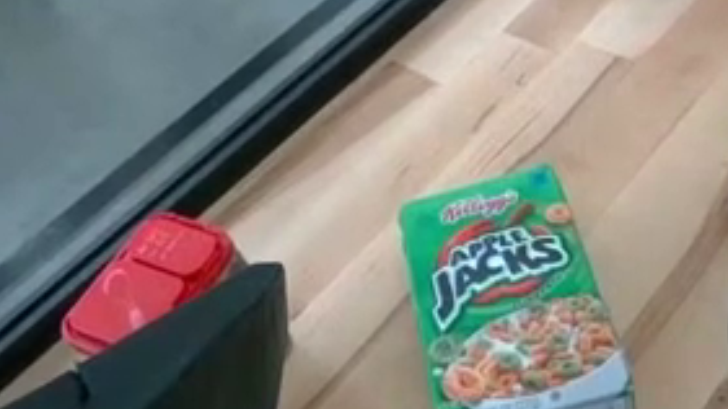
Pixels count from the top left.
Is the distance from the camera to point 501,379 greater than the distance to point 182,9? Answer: no
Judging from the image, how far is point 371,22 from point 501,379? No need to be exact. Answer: 28 cm
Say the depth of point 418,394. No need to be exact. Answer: 37 cm
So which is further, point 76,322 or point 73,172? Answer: point 73,172
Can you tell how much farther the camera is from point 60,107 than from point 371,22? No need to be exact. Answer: 159 cm
